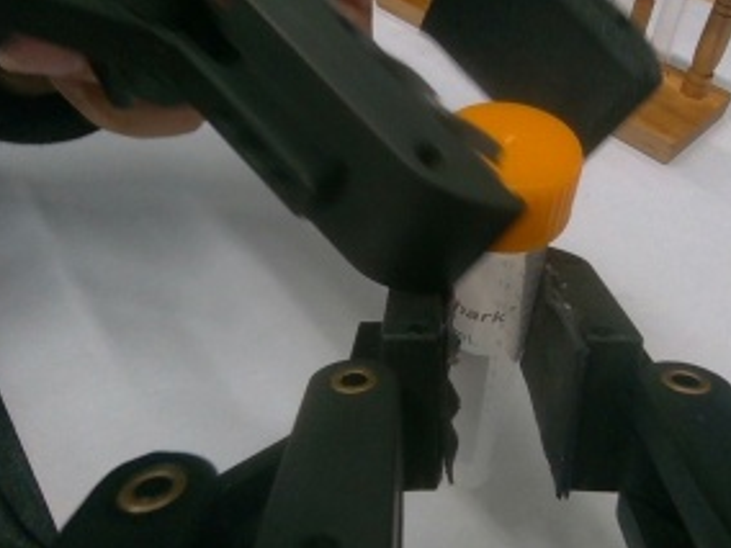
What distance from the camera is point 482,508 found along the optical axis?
18.6 centimetres

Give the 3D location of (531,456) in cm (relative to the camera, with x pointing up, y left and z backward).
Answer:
(-6.5, -6.0, -19.6)

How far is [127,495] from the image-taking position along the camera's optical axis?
2.36 inches

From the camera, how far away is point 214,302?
24.8 cm

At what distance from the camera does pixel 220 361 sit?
230 millimetres

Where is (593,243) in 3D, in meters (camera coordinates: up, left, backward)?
(0.015, -0.108, -0.254)

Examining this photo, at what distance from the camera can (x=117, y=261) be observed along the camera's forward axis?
26.7cm

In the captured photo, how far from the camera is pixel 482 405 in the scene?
4.11 inches

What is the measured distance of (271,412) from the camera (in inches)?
8.44

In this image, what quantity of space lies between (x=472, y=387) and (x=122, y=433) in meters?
0.161

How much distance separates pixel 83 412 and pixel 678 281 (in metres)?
0.249

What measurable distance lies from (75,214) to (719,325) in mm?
300

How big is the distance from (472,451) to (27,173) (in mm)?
285

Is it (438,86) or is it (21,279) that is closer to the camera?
(21,279)

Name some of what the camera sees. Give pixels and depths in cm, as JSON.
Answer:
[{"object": "tube", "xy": [492, 343], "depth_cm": 9.1}]

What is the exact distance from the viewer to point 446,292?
3.35 inches

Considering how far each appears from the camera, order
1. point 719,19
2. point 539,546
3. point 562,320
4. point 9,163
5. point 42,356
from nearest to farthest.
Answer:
point 562,320, point 539,546, point 42,356, point 719,19, point 9,163

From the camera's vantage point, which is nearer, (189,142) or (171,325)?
(171,325)
